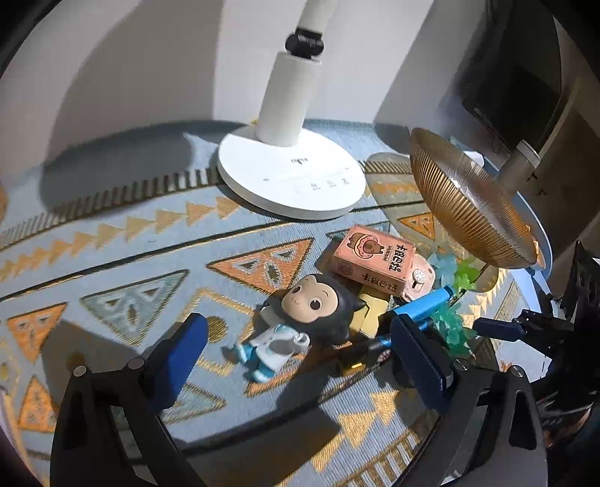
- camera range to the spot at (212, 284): 0.14 m.
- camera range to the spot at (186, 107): 0.21 m.
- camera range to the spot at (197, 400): 0.10 m.
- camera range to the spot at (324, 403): 0.11 m.
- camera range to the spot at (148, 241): 0.14 m.
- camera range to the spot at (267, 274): 0.16 m.
